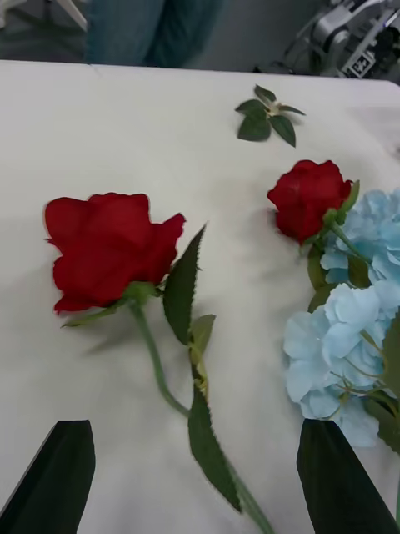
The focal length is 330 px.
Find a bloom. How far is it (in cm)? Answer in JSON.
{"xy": [99, 247], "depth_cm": 17.8}
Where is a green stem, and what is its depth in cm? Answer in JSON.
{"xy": [249, 503], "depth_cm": 19.2}
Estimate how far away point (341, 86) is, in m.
0.676
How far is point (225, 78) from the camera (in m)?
0.480
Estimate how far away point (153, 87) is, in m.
0.392
